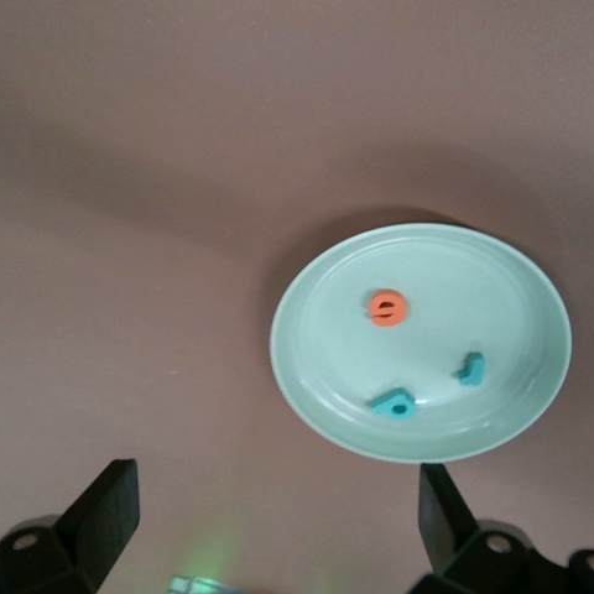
Fingertips: closer than 0.13 m to the green plate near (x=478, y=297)? no
